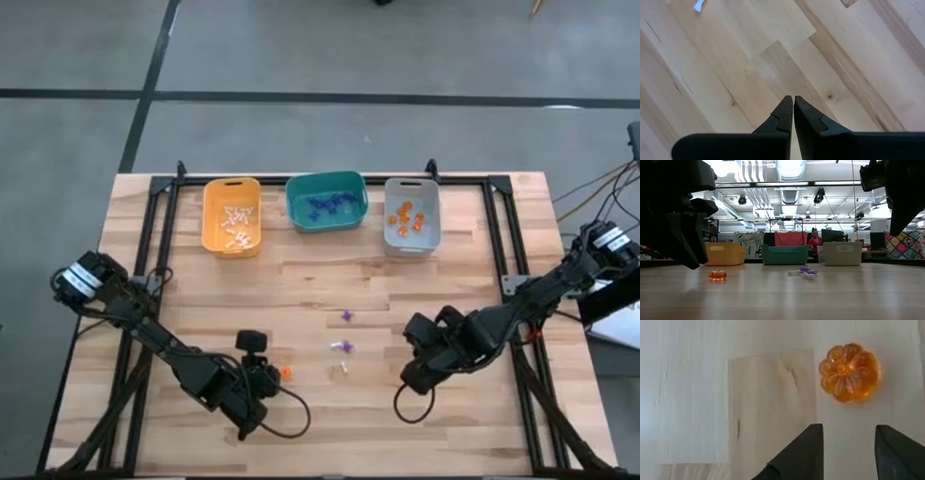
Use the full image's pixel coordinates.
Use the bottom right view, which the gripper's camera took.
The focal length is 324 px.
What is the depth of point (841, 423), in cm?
13.0
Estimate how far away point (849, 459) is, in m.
0.128
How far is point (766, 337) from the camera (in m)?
0.147
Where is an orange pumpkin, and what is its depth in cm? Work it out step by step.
Position in the image: (850, 373)
Endpoints: (826, 355), (875, 392)
Apparent size = sqrt((875 - 826)**2 + (392 - 355)**2) = 61 px
True size ~ 2.4 cm
Depth = focal length * true size / apparent size = 324 * 2.4 / 61 = 12.7 cm
